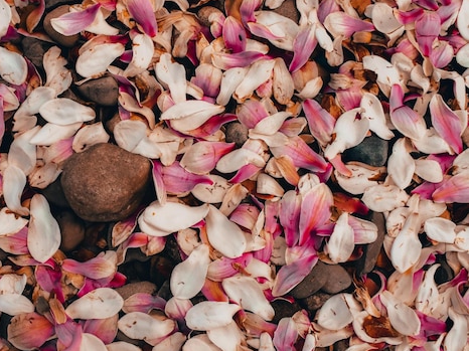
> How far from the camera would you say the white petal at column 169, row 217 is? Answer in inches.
41.3 in
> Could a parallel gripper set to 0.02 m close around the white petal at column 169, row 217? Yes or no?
no
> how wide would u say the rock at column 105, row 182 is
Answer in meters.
0.089 m
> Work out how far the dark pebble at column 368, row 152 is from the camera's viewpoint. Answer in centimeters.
107.6 cm
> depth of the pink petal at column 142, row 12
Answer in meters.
1.088 m
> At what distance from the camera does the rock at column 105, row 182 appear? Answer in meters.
1.017 m
